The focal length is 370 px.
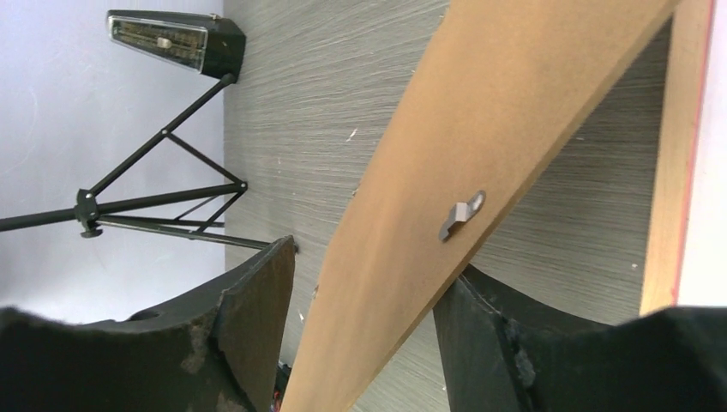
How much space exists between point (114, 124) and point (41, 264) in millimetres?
289

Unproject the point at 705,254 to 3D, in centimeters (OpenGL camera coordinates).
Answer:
(19.4, -2.7, -21.0)

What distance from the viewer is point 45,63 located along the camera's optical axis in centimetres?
63.0

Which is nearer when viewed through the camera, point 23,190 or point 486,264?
point 486,264

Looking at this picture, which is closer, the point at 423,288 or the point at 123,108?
the point at 423,288

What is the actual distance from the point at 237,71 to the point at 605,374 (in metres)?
0.743

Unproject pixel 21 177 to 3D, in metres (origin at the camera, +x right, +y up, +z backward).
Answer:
(-0.600, 0.052, -0.638)

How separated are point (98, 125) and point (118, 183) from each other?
0.368ft

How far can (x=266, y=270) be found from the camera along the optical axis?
0.110m

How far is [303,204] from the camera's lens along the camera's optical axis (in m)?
0.545

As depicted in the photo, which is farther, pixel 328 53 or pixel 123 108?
pixel 123 108

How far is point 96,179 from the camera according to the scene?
70.5cm

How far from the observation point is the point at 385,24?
393 mm

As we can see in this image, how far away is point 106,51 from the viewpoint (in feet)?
2.229

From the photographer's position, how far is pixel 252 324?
0.097m

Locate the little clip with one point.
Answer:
(461, 213)

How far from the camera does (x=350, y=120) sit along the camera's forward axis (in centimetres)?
44.9

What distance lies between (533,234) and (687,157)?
10.9 centimetres
